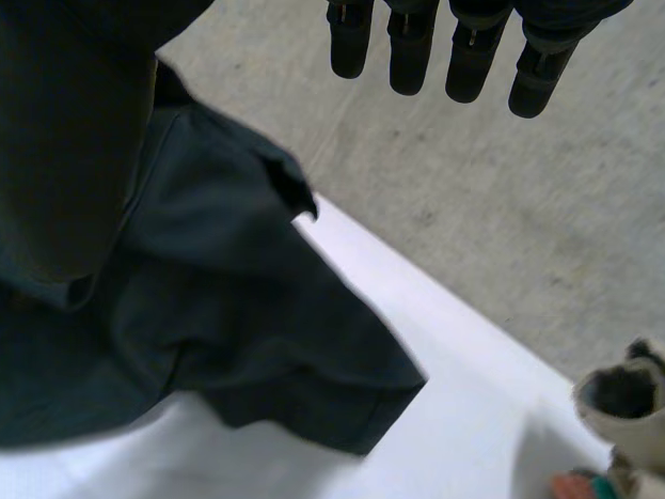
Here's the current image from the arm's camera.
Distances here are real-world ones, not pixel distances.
How much distance lies between the spot at pixel (269, 127) and the spot at pixel (198, 458), point to point? A rough figure will do. Spell it out. -> sixty centimetres
Say the depth of the spot at pixel (296, 33). A rough figure will do. Spell it out. -> sixty-eight centimetres
Distance of the spot at pixel (383, 267) from the lens? A rough figure will do. Spell it out. -> fifty-nine centimetres
